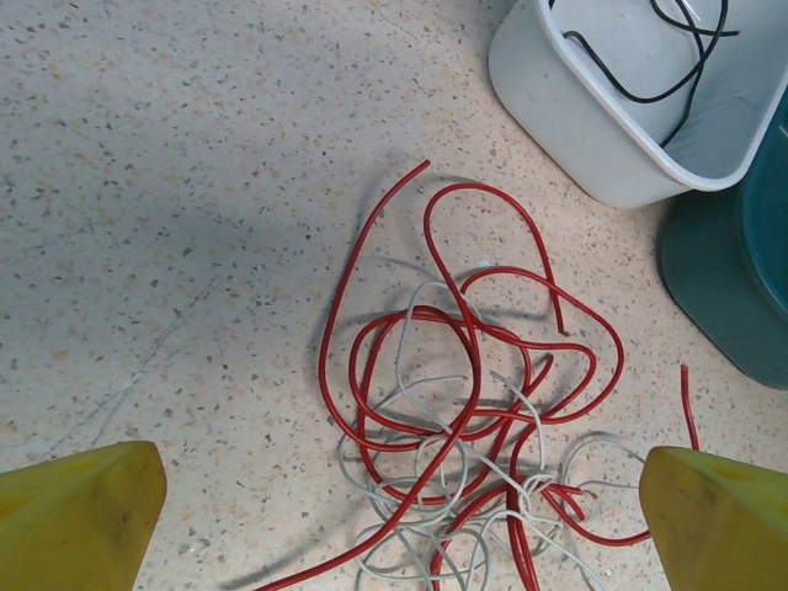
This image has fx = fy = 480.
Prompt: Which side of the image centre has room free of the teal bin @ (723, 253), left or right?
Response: left

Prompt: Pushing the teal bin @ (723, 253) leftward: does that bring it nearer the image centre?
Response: yes

